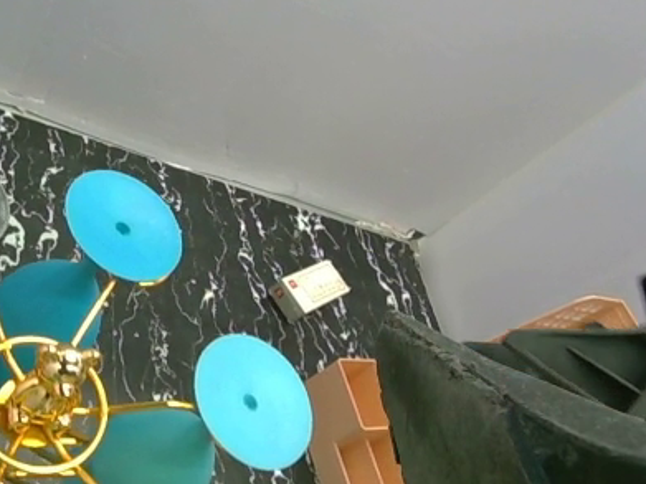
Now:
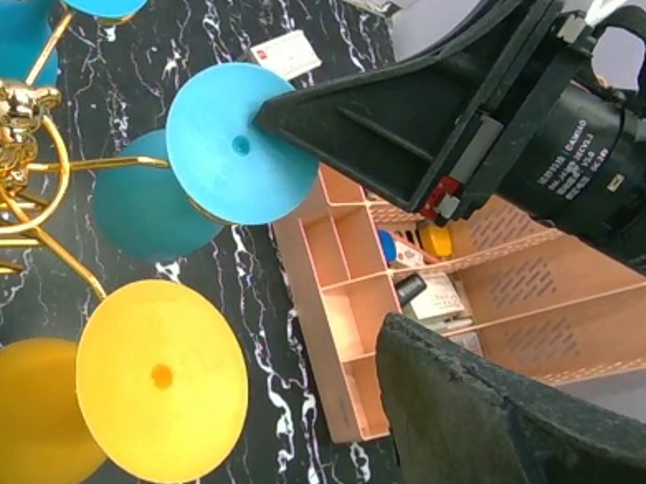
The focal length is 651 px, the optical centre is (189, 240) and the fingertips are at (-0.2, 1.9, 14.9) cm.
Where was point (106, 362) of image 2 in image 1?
out of view
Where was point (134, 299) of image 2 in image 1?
out of view
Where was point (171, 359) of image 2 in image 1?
out of view
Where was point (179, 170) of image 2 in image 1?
[204, 414]
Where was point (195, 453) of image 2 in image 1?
out of view
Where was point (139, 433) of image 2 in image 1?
out of view
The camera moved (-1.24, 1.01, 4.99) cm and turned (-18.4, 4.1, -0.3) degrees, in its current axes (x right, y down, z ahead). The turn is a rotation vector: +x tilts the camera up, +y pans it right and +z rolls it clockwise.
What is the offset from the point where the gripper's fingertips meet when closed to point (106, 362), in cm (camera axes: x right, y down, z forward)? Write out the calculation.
In image 1: out of view, so can't triangulate
Depth by eye ≈ 22.6 cm
Right of the camera = (x − centre x) × depth / focal length = (106 − 189) × 22.6 / 651 = -2.9 cm
Down from the camera = (y − centre y) × depth / focal length = (362 − 240) × 22.6 / 651 = 4.2 cm
Offset = (right, down, depth) − fingertips = (-2.9, 4.2, 22.6) − (-0.2, 1.9, 14.9) = (-2.7, 2.3, 7.7) cm
Between the fingers? no
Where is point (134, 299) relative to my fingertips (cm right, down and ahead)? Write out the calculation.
In image 1: out of view, so can't triangulate
Depth by eye ≈ 24.1 cm
Right of the camera = (x − centre x) × depth / focal length = (134 − 189) × 24.1 / 651 = -2.0 cm
Down from the camera = (y − centre y) × depth / focal length = (299 − 240) × 24.1 / 651 = 2.2 cm
Offset = (right, down, depth) − fingertips = (-2.0, 2.2, 24.1) − (-0.2, 1.9, 14.9) = (-1.8, 0.3, 9.2) cm
Between the fingers? no
